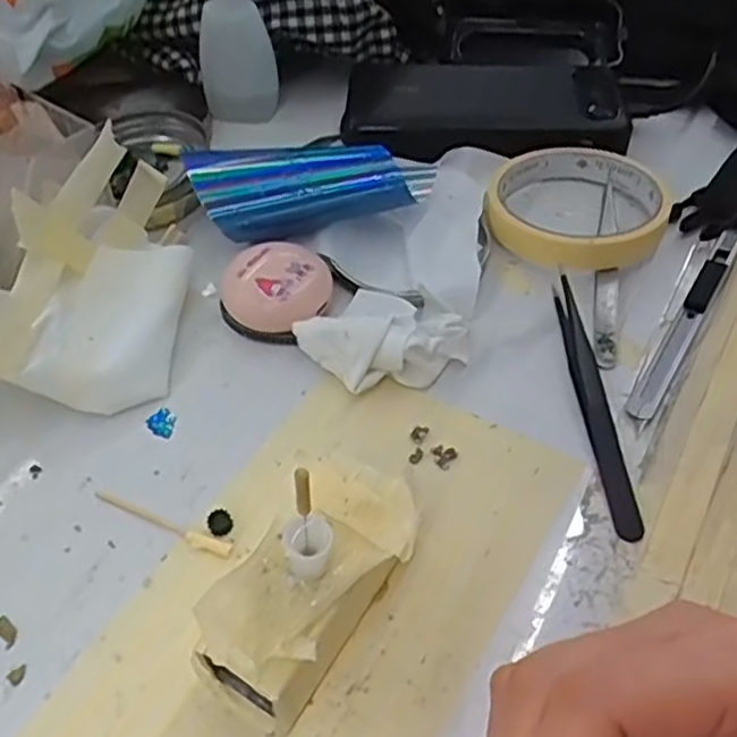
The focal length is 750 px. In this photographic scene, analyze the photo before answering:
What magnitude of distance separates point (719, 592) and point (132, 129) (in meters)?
0.366

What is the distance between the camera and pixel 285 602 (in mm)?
223

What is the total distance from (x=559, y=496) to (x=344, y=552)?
0.315 feet

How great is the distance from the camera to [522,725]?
16.8cm

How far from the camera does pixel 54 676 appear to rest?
0.797ft

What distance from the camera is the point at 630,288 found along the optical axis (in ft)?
1.185

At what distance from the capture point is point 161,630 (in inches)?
9.87

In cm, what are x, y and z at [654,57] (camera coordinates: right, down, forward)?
(21.2, -23.0, 55.8)

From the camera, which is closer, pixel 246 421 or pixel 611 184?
pixel 246 421

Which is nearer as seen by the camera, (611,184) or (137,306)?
(137,306)

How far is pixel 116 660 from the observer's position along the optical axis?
0.804 feet

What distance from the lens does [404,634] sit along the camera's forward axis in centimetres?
24.9

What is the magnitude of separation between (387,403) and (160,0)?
31.5 cm

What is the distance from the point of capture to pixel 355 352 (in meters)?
0.311

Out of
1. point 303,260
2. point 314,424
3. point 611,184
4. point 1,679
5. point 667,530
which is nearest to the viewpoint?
point 1,679

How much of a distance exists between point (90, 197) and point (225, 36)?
16.0cm

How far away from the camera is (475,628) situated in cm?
25.2

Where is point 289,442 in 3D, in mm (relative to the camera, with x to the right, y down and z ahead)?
(-31, 30, 301)

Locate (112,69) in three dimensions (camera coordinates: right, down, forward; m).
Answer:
(-0.163, -0.191, 0.481)

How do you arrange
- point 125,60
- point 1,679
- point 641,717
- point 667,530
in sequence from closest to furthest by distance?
point 641,717, point 1,679, point 667,530, point 125,60

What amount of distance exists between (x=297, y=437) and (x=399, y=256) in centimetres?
11.2

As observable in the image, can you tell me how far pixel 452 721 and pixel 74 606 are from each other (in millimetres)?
132
